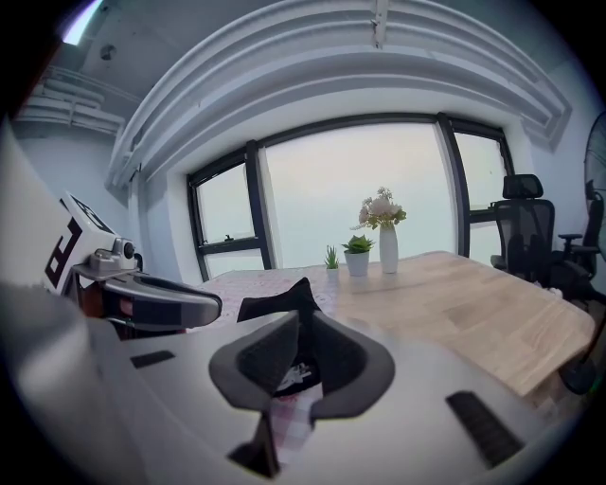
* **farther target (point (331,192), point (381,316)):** Point (331,192)
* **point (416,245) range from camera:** 99.4 cm
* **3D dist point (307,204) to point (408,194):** 82.4 cm
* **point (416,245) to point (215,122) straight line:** 193.9 cm
